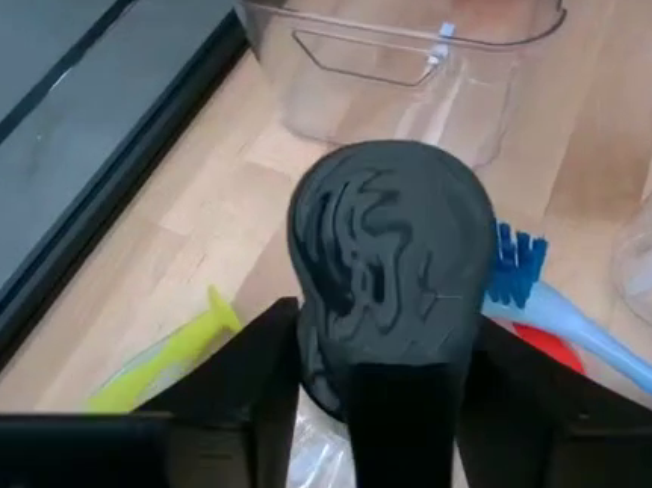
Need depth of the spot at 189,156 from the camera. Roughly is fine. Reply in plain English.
Depth: 33 centimeters.
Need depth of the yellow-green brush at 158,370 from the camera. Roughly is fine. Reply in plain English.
Depth: 24 centimeters.
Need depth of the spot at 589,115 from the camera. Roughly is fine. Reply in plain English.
Depth: 32 centimeters.
